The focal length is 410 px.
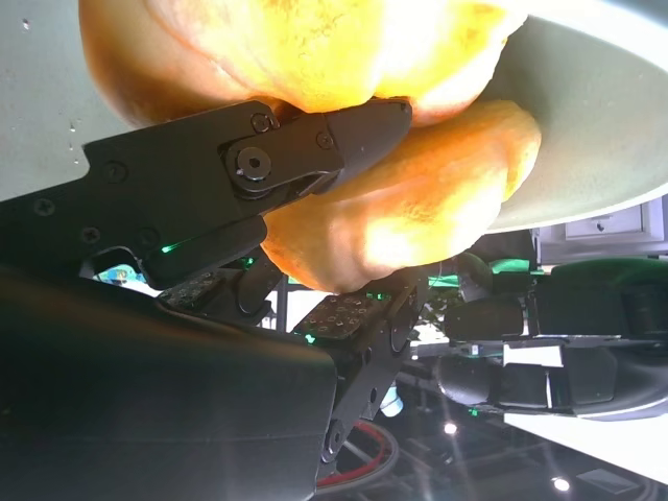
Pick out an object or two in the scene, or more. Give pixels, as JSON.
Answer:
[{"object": "bread", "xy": [418, 209]}]

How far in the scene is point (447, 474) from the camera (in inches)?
172.91

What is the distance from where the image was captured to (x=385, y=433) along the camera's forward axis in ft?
16.847

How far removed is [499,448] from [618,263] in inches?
206.99

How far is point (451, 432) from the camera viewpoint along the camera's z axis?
4.984 metres

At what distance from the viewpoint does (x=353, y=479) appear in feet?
14.743

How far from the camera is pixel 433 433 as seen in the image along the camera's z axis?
5.026m

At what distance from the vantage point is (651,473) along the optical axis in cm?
194.0

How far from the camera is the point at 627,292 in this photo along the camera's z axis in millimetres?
208

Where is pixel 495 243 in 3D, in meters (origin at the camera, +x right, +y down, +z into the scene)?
(0.450, -0.018, 1.170)

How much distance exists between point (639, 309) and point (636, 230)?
2.410m

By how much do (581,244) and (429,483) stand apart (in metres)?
3.208

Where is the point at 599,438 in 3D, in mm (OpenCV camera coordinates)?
(1391, 1011, 2146)

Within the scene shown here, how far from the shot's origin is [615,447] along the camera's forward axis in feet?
6.814
